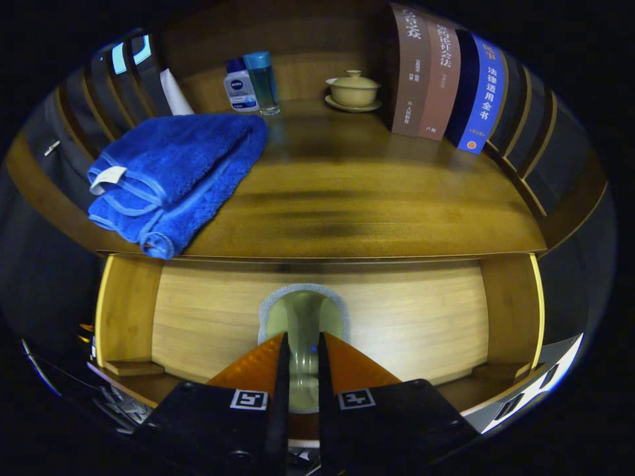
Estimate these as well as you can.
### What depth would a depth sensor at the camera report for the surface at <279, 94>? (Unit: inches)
12.0

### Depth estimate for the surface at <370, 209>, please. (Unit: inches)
6.8

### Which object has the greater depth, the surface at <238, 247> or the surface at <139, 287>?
surface at <139, 287>

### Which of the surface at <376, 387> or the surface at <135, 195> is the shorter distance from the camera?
surface at <376, 387>

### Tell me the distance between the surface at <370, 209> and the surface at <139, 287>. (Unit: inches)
11.9

